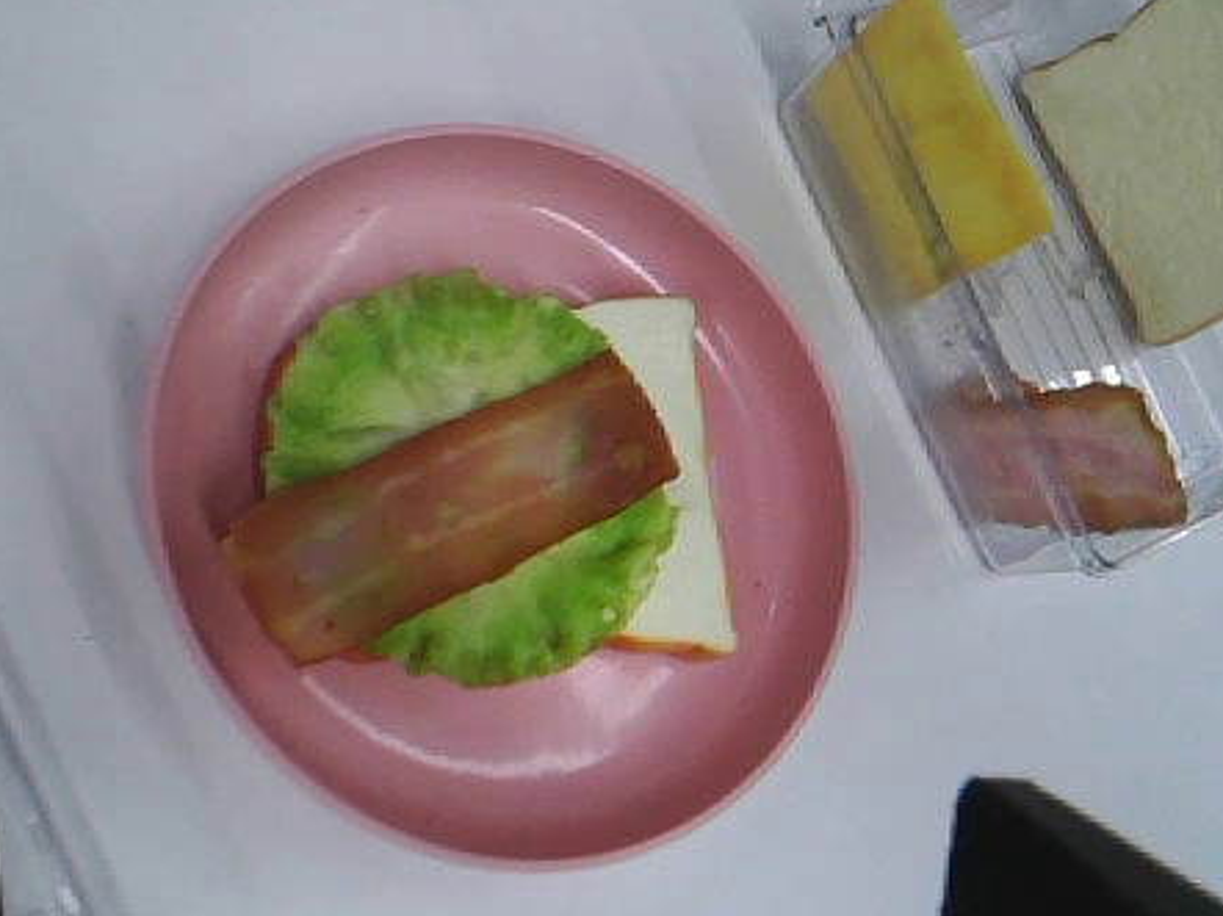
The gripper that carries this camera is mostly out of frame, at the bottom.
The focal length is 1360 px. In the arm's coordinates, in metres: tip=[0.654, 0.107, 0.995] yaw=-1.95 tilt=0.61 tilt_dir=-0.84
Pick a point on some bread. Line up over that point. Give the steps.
Bread: at (1199, 128)
Where the gripper would land: (151, 803)
Offset right in the picture ≈ 0.313 m
Offset up in the picture ≈ 0.219 m
Picture right, in the arm's axes = (cos(yaw), sin(yaw)) = (cos(-1.95), sin(-1.95)) = (-0.370, -0.929)
Picture up, in the arm's axes = (-sin(yaw), cos(yaw)) = (0.929, -0.370)
Move = offset right * picture right + offset up * picture up = 0.313 * (-0.370, -0.929) + 0.219 * (0.929, -0.370) = (0.088, -0.372) m
Goal = tip + move = (0.654, 0.107) + (0.088, -0.372) = (0.742, -0.265) m
Distance to move = sqrt(0.088^2 + (-0.372)^2) = 0.382 m
Lined up before the move (within 0.02 m)? 0.382 >= 0.02, so no
